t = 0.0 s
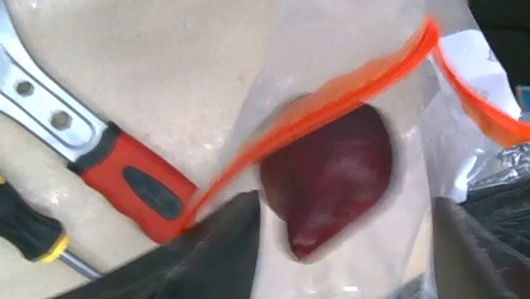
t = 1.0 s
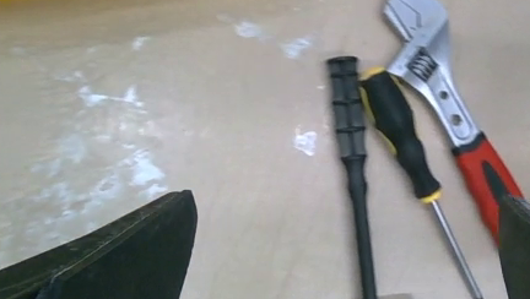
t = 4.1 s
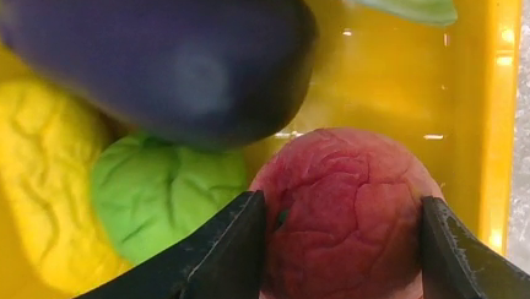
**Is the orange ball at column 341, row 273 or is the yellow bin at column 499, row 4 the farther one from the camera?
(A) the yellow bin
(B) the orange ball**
A

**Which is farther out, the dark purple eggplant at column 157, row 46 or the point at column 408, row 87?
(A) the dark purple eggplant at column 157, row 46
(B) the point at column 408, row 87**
B

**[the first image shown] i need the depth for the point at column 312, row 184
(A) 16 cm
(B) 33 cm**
A

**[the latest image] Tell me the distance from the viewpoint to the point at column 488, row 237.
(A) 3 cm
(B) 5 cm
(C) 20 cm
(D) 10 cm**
C

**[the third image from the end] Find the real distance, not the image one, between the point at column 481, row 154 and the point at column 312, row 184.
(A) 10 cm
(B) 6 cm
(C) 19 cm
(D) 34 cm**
B

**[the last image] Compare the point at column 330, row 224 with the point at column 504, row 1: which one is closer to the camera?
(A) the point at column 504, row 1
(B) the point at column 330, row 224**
B

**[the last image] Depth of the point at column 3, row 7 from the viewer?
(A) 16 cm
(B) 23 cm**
B

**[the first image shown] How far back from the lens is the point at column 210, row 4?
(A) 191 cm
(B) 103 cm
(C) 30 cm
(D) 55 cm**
C

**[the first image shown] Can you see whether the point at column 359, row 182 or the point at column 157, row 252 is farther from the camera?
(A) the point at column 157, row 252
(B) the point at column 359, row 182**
B

